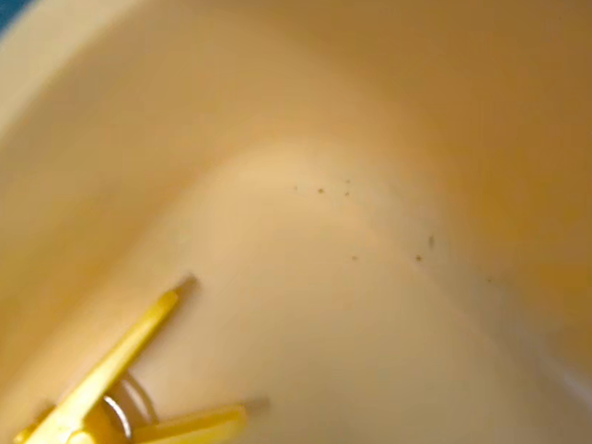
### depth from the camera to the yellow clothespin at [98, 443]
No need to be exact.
Roughly 9cm.

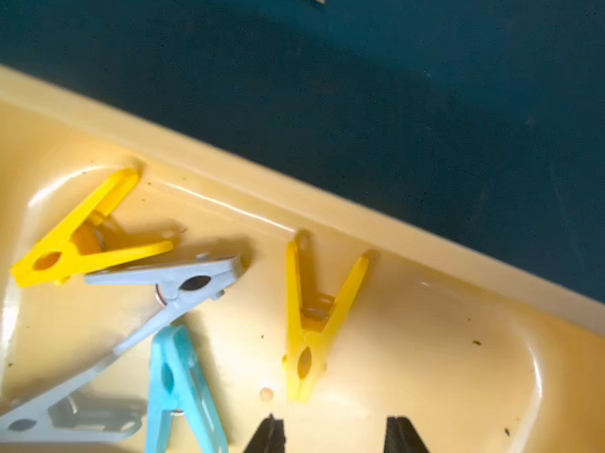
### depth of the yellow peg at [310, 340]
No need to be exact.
Roughly 13cm.

